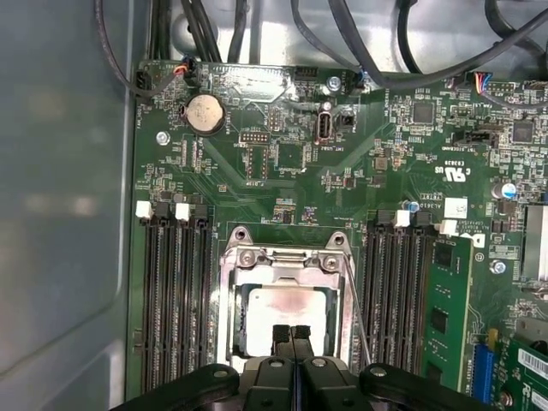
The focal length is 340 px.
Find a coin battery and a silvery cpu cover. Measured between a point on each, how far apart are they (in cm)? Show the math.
Coin battery: at (205, 112), depth ~ 18.5 cm
Silvery cpu cover: at (288, 259), depth ~ 18.8 cm
Difference across the image ~ 9.2 cm
Depth difference = 18.8 - 18.5 = 0.3 cm
Total distance = sqrt(difference across the image**2 + depth difference**2) = sqrt(9.2**2 + 0.3**2) = 9.2 cm
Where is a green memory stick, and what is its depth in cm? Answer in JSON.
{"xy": [445, 316], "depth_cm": 17.2}
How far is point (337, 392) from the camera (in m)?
0.09
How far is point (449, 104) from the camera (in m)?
0.19
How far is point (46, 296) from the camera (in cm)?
12.6
